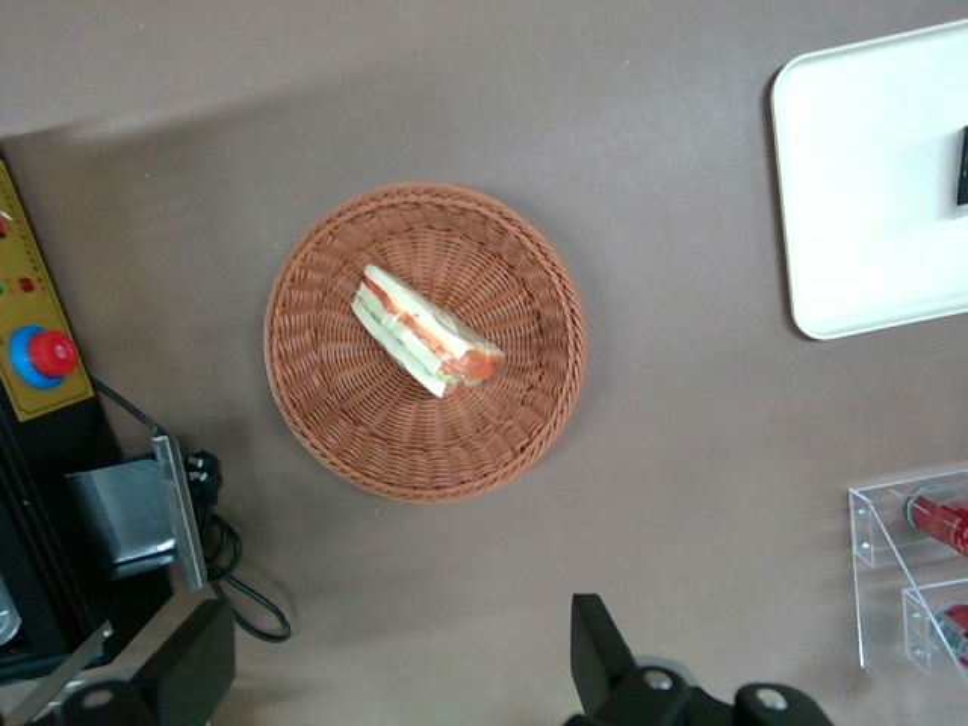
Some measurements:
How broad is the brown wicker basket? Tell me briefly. 28.9 cm wide.
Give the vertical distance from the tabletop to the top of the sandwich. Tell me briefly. It reaches 12.1 cm.
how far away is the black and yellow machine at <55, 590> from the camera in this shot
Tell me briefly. Around 47.6 cm.
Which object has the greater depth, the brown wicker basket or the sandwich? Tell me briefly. It's the brown wicker basket.
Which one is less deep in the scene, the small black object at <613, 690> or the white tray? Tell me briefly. The small black object, it seems.
